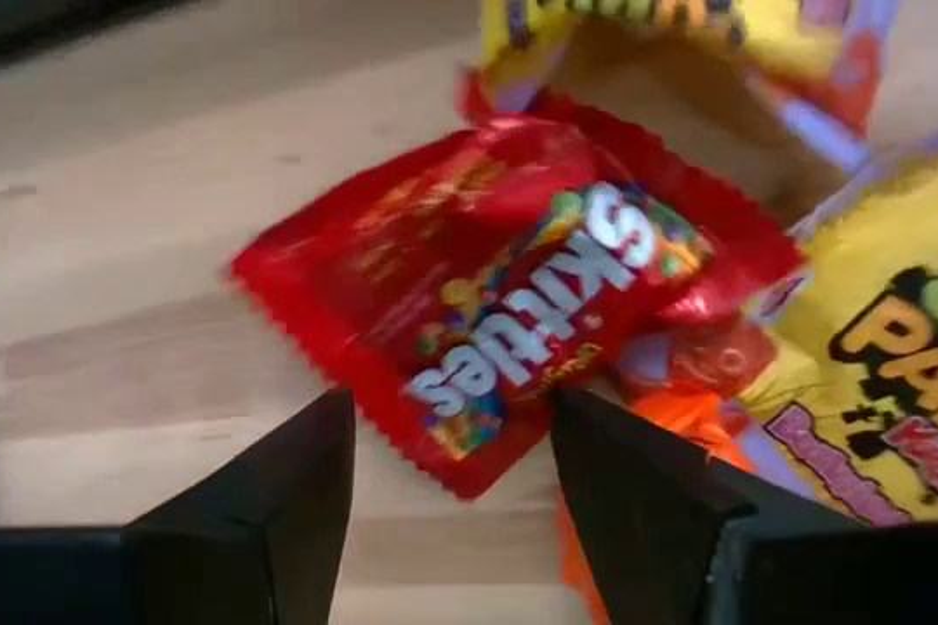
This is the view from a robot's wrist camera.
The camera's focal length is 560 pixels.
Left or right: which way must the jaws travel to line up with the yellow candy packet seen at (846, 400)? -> My answer: right.
